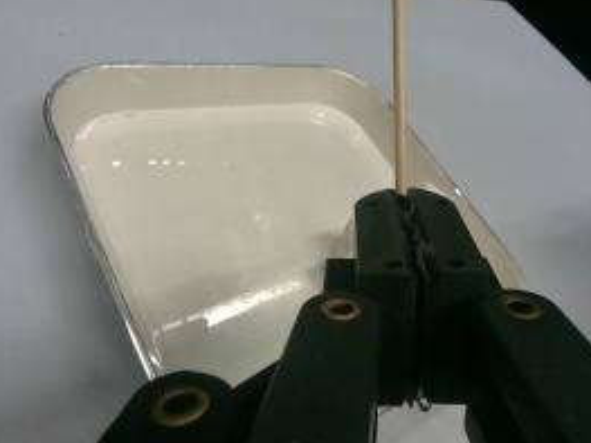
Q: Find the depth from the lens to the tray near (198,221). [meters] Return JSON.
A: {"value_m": 0.178}
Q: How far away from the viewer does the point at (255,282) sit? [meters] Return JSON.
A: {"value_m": 0.170}
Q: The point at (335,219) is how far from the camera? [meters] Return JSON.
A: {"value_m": 0.201}
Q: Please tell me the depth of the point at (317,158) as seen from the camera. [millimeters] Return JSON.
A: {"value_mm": 221}
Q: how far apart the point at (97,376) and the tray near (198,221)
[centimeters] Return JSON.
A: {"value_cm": 6.1}
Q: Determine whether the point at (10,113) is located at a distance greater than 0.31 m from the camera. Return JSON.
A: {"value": false}
